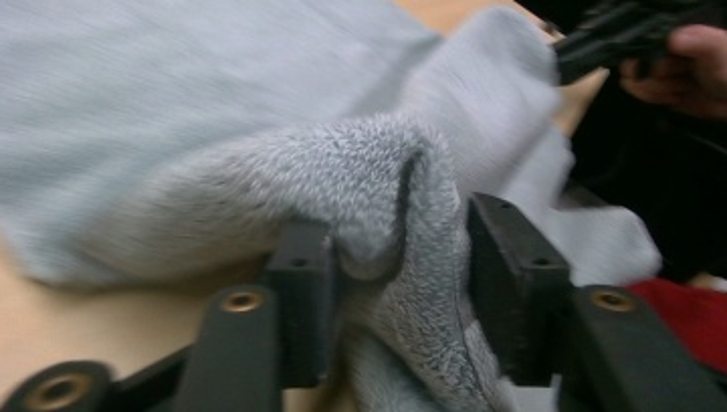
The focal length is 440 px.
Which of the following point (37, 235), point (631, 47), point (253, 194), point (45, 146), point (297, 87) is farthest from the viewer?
point (631, 47)

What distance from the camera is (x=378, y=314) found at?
109 mm

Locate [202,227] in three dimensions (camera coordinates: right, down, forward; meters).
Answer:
(-0.039, 0.005, 0.106)

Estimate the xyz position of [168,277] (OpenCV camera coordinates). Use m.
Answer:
(-0.067, 0.025, 0.149)

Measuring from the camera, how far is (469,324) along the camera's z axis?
10.2cm

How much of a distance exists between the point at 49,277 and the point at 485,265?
13.9 centimetres

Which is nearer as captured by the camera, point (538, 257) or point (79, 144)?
point (538, 257)

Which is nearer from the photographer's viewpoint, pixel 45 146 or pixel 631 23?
pixel 45 146

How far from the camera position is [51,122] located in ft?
0.577

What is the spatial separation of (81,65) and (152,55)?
35 millimetres

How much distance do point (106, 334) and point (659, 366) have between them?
0.149 m

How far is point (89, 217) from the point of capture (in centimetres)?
15.7

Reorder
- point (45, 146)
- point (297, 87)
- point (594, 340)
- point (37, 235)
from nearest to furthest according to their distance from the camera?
point (594, 340) → point (37, 235) → point (45, 146) → point (297, 87)

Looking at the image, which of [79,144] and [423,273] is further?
[79,144]

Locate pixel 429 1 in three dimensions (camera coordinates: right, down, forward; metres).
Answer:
(0.068, -0.214, 0.455)

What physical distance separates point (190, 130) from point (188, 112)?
0.012 m

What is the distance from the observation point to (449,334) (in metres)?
0.098

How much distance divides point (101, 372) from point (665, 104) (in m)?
0.453

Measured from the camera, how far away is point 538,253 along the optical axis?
77 millimetres

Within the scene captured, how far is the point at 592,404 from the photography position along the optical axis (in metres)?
0.063

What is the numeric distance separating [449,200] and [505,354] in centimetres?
3.4

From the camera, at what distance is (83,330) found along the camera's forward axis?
0.139m

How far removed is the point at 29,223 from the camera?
0.488ft
